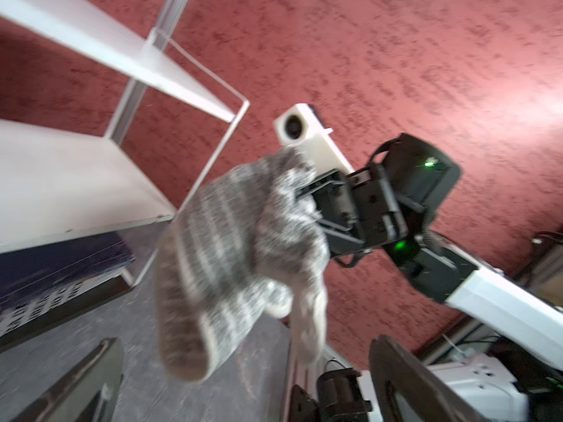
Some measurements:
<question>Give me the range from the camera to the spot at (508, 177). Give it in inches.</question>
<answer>24.3 in</answer>
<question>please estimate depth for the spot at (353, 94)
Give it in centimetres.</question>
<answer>61.9 cm</answer>
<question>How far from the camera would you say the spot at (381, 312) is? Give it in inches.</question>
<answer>28.2 in</answer>
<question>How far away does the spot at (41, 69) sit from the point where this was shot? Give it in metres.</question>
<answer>0.433 m</answer>
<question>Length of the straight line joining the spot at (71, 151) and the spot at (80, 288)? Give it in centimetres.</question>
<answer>19.1 cm</answer>
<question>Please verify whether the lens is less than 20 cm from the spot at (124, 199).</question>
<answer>No</answer>
